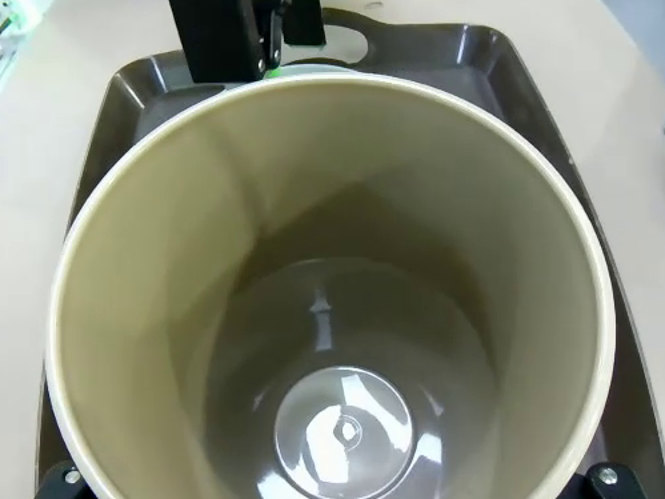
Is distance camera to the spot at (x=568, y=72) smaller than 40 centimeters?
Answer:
Yep.
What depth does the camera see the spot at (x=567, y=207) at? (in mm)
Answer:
Estimated at 88 millimeters.
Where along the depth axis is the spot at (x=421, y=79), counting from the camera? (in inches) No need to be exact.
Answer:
Estimated at 13 inches.
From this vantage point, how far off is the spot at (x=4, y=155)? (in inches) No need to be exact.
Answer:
The spot at (x=4, y=155) sits about 13 inches away.
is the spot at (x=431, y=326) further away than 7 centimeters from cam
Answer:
Yep.
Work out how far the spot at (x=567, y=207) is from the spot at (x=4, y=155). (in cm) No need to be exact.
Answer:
39 centimeters
